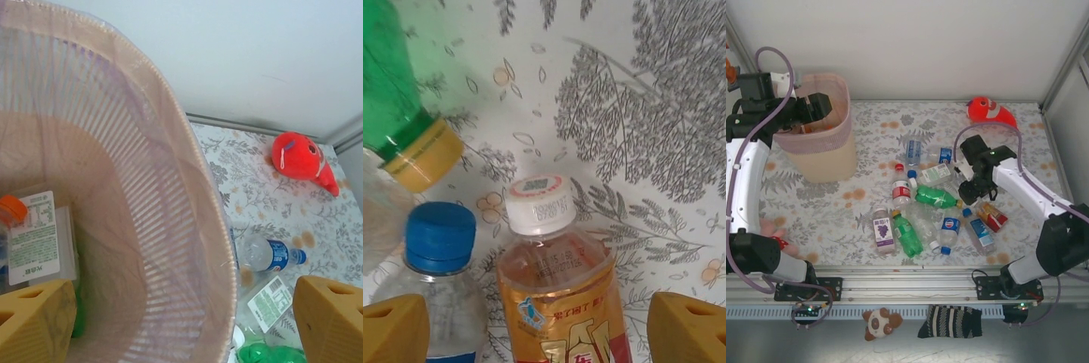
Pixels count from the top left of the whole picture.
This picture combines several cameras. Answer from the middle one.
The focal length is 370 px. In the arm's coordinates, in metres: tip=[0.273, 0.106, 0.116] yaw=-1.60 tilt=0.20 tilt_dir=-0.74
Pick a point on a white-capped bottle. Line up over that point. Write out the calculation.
White-capped bottle: at (555, 299)
Spot straight below the gripper: (517, 213)
Error right in the image ≈ 0.013 m
Error up in the image ≈ -0.034 m
Image right, in the arm's axes = (cos(yaw), sin(yaw)) = (cos(-1.60), sin(-1.60)) = (-0.029, -1.000)
Image up, in the arm's axes = (-sin(yaw), cos(yaw)) = (1.000, -0.029)
Move = error right × image right + error up × image up = 0.013 × (-0.029, -1.000) + (-0.034) × (1.000, -0.029) = (-0.034, -0.012) m
Target = tip + move = (0.273, 0.106) + (-0.034, -0.012) = (0.239, 0.094) m
Length of the move = √((-0.034)² + (-0.012)²) = 0.036 m
Lined up before the move (within 0.02 m)? 0.036 ≥ 0.02, so no
